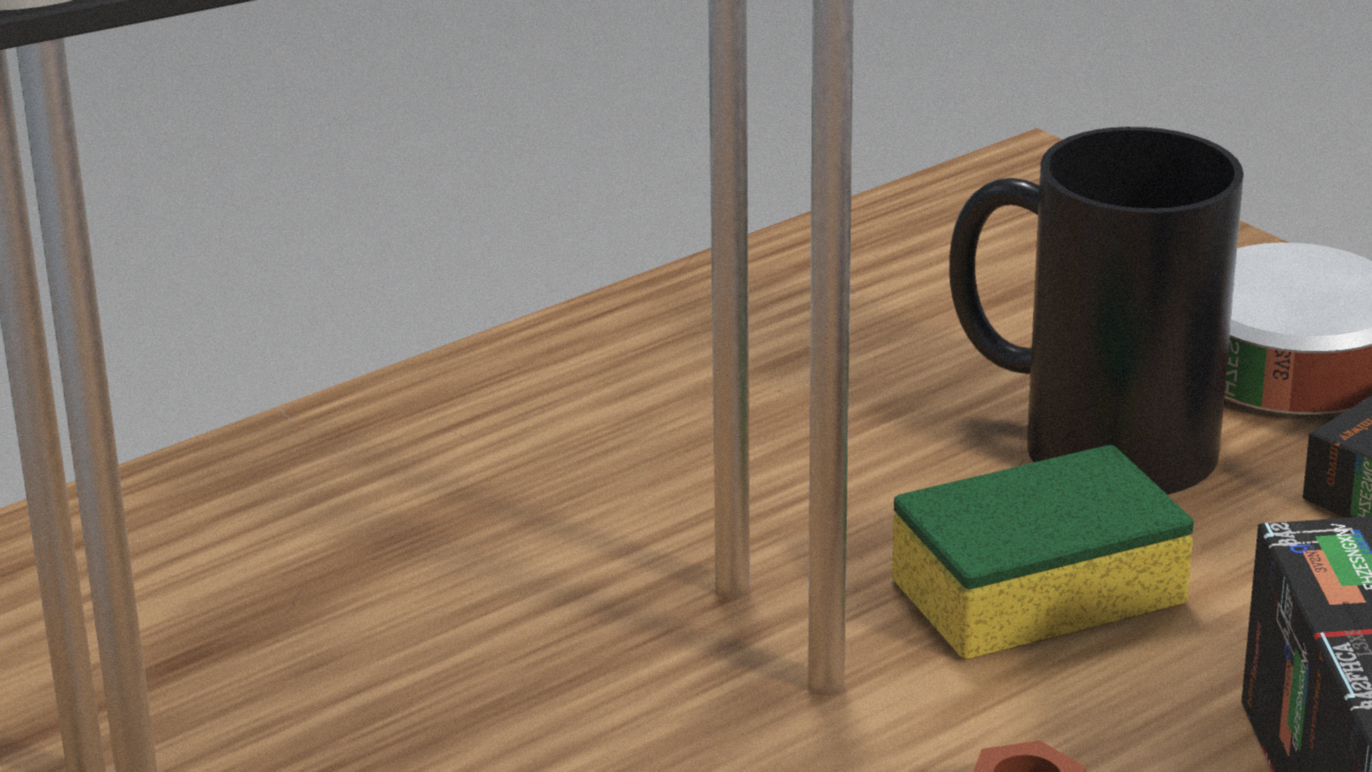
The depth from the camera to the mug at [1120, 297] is 40.0 inches.
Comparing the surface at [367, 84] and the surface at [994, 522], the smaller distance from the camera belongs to the surface at [994, 522].
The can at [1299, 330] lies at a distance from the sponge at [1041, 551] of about 7.3 inches.
